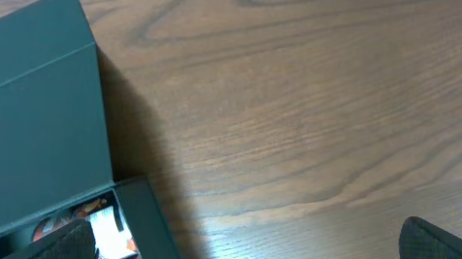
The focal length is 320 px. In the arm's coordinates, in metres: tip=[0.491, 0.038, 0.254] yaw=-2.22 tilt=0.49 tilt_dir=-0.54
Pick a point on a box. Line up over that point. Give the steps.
Box: at (24, 166)
Going straight down, the gripper lands at: (256, 173)
Error right in the picture ~ -0.231 m
Error up in the picture ~ 0.008 m
Picture right, in the arm's axes = (cos(yaw), sin(yaw)) = (cos(-2.22), sin(-2.22)) = (-0.605, -0.797)
Picture up, in the arm's axes = (-sin(yaw), cos(yaw)) = (0.797, -0.605)
Move = error right * picture right + error up * picture up = -0.231 * (-0.605, -0.797) + 0.008 * (0.797, -0.605) = (0.146, 0.179) m
Target = tip + move = (0.491, 0.038) + (0.146, 0.179) = (0.637, 0.217) m
Distance to move = sqrt(0.146**2 + 0.179**2) = 0.231 m
Lined up before moving (within 0.02 m)? 0.231 >= 0.02, so no
